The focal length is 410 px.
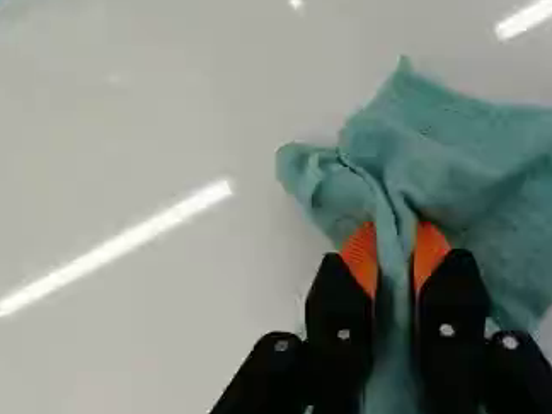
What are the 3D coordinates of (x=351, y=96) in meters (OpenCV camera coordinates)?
(0.044, -0.066, 0.237)

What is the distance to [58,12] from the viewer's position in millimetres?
357

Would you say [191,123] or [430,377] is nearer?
[430,377]

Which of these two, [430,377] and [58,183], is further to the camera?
[58,183]

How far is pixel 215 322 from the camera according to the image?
262 mm

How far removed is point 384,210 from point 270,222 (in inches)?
4.40

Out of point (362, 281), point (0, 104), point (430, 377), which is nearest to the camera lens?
point (430, 377)

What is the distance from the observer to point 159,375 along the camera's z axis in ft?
0.899

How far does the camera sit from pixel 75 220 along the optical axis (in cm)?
31.9

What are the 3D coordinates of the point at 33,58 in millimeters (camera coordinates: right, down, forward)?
(-179, -115, 360)

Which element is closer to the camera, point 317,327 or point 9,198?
point 317,327

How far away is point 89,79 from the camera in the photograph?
13.06 inches

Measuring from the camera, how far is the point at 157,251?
286 mm

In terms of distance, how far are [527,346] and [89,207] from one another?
0.932 ft

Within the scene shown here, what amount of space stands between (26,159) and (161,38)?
0.430 ft

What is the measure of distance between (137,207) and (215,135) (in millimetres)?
69

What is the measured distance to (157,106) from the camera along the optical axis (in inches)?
11.82

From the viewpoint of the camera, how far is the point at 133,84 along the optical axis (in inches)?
12.31

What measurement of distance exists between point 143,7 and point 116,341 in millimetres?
226

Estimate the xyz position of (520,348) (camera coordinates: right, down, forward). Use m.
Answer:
(0.071, 0.043, 0.110)

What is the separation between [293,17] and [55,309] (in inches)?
9.54

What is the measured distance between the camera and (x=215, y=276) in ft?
0.870

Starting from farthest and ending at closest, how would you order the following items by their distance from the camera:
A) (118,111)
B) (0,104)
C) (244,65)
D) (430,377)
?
1. (0,104)
2. (118,111)
3. (244,65)
4. (430,377)
